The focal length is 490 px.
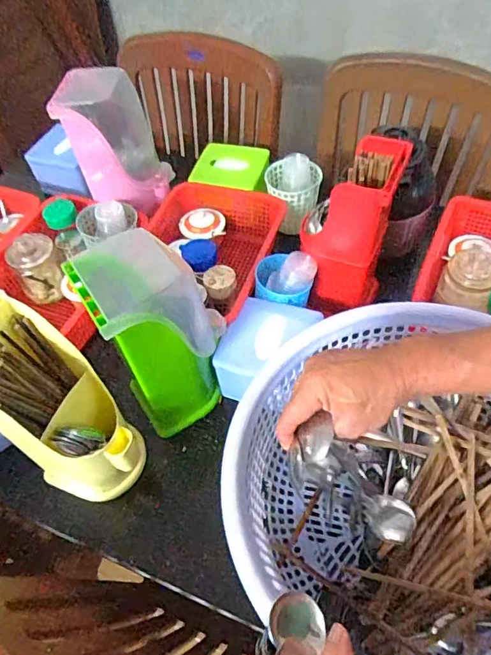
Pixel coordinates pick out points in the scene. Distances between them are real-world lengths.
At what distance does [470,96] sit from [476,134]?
0.263ft

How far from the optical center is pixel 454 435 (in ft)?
2.01

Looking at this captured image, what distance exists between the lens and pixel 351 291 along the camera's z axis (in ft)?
2.43

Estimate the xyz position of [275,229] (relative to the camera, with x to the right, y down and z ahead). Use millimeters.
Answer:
(55, -177, 892)

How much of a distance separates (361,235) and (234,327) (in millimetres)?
213

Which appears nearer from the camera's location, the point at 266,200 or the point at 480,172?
the point at 266,200

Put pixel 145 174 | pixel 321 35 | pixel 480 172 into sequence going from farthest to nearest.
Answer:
pixel 321 35 → pixel 480 172 → pixel 145 174

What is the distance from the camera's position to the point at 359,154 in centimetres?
66.2

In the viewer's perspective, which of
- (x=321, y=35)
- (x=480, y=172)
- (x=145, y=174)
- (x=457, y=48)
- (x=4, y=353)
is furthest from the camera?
(x=321, y=35)

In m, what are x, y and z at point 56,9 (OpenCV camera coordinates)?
(-0.501, -0.841, 1.304)

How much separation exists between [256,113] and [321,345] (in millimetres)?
602

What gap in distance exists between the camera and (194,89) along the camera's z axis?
1.04 metres

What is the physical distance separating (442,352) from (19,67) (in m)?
1.30

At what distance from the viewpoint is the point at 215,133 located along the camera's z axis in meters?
1.10

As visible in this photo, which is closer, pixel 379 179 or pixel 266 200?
pixel 379 179

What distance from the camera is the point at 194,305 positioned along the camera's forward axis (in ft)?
2.06

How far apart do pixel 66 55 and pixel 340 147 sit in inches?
31.81

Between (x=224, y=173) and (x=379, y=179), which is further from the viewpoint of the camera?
(x=224, y=173)

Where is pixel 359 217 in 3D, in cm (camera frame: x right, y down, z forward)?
(14.7, -14.2, 63.3)

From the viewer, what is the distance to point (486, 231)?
0.81 m

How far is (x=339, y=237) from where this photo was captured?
67.0 cm

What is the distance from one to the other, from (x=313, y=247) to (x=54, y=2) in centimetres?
112.7

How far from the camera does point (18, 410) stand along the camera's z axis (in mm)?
509
